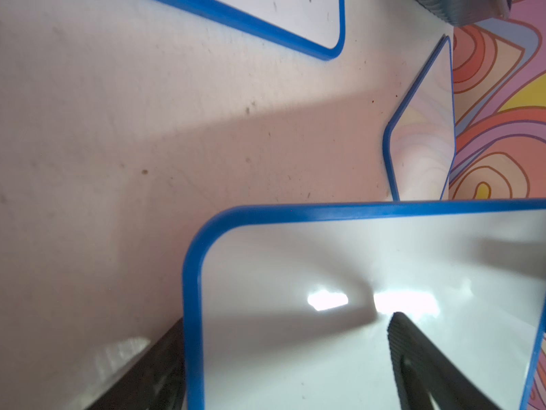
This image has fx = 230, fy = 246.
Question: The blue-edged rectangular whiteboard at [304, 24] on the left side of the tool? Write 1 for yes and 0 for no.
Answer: 0

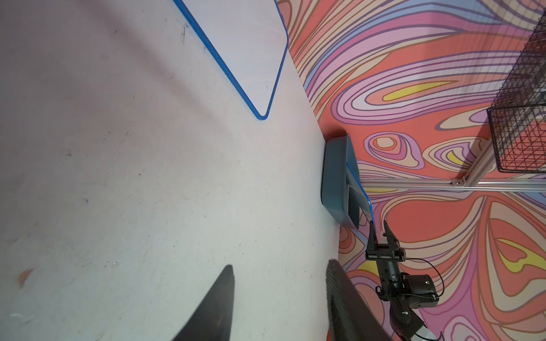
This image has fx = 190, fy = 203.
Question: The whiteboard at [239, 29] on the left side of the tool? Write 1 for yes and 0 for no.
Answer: 1

